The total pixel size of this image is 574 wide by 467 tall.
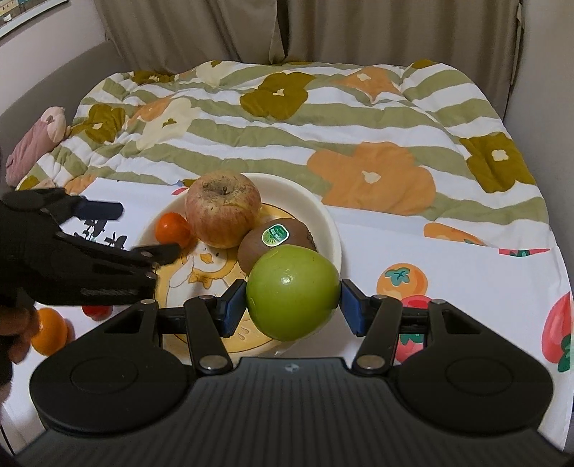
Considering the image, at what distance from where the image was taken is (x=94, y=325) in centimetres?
21.8

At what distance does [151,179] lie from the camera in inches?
26.36

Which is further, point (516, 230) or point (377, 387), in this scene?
point (516, 230)

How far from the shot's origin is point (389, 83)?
2.717 feet

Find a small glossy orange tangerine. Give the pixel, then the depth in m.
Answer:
[172, 226], 0.242 m

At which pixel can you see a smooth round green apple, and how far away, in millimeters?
(293, 292), 115 millimeters

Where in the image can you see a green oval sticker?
(276, 238)

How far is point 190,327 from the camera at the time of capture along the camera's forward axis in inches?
2.91

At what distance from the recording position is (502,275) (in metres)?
0.200

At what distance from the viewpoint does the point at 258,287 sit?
0.400ft

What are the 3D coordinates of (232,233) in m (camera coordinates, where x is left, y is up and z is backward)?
(0.048, -0.010, -0.220)

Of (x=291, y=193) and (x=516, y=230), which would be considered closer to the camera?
(x=291, y=193)

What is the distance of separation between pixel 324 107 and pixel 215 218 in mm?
579

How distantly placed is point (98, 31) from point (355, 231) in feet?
6.127

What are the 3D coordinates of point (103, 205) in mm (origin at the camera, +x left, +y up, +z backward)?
(170, 14, -200)

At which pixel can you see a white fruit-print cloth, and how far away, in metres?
[466,272], 0.211 metres

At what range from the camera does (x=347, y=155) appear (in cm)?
60.3

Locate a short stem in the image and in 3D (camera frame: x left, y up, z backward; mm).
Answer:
[225,190], at (55, 26, -222)

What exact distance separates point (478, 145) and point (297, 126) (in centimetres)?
51.2

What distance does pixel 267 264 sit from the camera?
0.414 feet

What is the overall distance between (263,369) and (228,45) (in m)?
1.397
